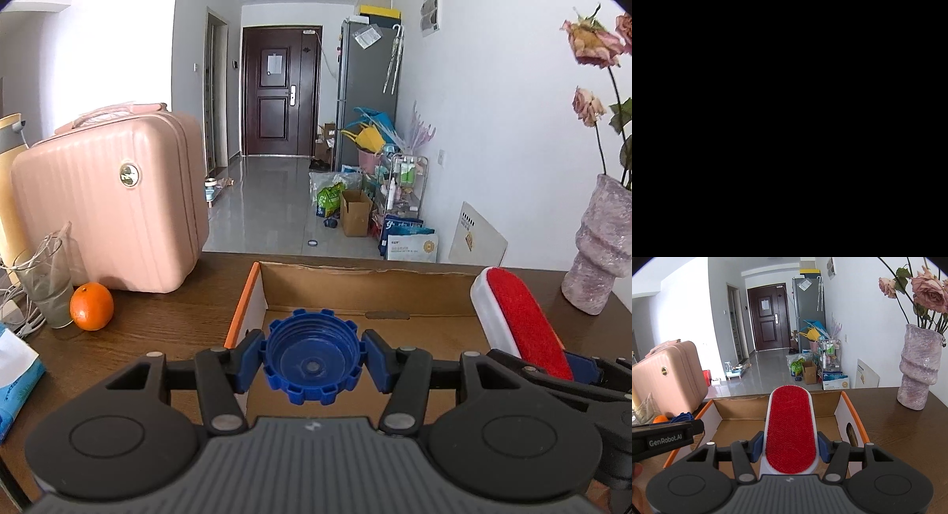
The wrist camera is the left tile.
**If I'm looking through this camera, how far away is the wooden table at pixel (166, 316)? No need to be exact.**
approx. 34 centimeters

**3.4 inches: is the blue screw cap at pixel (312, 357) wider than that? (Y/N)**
N

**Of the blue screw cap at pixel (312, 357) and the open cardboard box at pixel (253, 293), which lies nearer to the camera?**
the blue screw cap

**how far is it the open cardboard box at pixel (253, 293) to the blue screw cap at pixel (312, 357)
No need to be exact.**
approx. 17 centimeters

